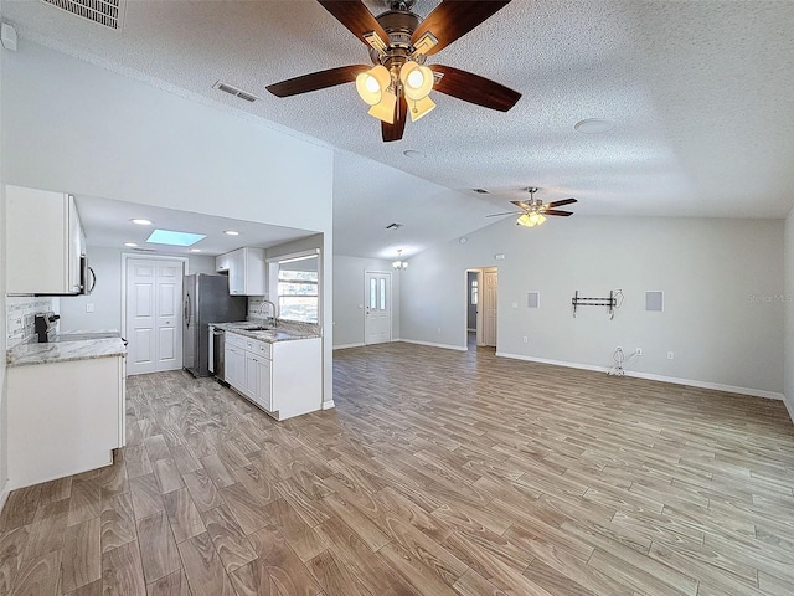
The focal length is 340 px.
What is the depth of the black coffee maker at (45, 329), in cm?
337.5
